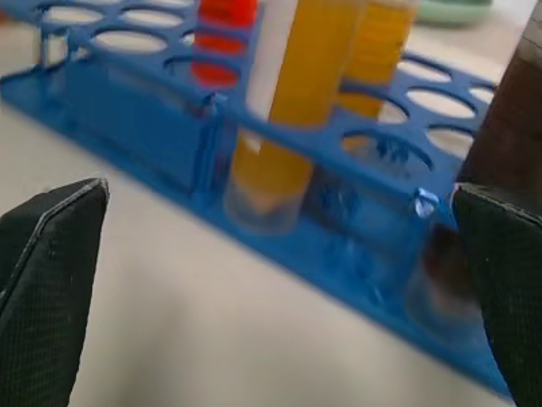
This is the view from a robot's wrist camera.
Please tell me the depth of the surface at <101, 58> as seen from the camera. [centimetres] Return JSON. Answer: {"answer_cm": 18.0}
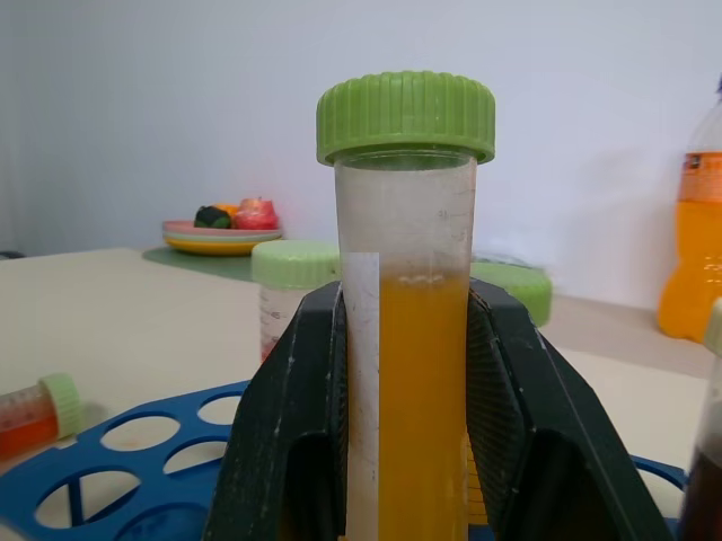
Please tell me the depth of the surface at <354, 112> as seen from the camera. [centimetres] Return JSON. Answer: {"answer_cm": 7.2}
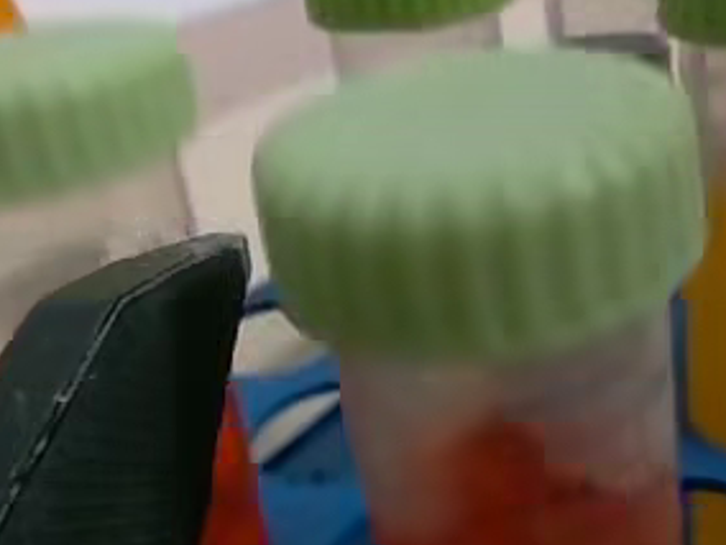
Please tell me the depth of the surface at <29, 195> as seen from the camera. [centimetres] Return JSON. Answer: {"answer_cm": 11.1}
